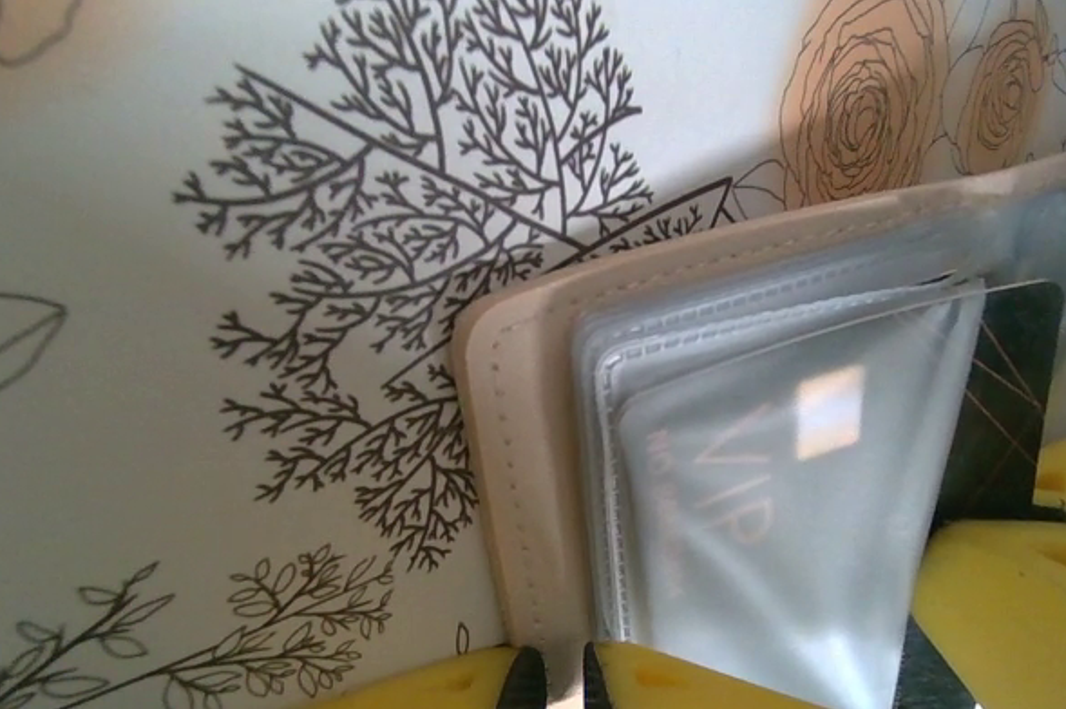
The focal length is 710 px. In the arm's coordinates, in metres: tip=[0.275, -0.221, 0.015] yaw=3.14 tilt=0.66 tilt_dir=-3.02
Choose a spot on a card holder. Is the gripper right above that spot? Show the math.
Card holder: pixel (502, 449)
Where the gripper would land: (557, 671)
Error right in the picture ≈ -0.007 m
Error up in the picture ≈ 0.035 m
Picture right, in the arm's axes = (cos(yaw), sin(yaw)) = (cos(3.14), sin(3.14)) = (-1.000, 0.002)
Picture up, in the arm's axes = (-sin(yaw), cos(yaw)) = (-0.002, -1.000)
Move = error right × picture right + error up × picture up = -0.007 × (-1.000, 0.002) + 0.035 × (-0.002, -1.000) = (0.007, -0.035) m
Target = tip + move = (0.275, -0.221) + (0.007, -0.035) = (0.282, -0.256) m
Length of the move = √(0.007² + (-0.035)²) = 0.036 m
Lined up (within 0.02 m)? 0.036 ≥ 0.02, so no
